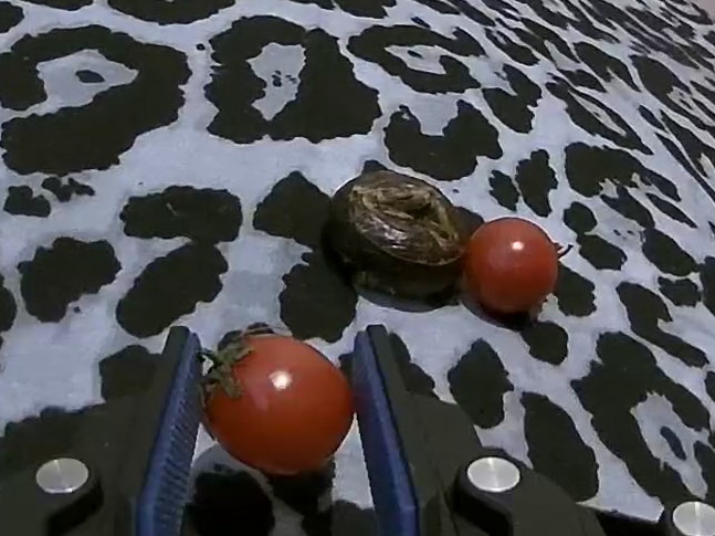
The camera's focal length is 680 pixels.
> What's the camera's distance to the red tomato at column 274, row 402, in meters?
Around 0.105m
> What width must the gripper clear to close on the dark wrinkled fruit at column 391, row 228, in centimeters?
Around 3.9cm
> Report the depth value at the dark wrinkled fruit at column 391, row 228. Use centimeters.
Around 18.6cm
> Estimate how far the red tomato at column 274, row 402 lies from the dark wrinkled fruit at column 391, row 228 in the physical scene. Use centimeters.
Around 9.0cm
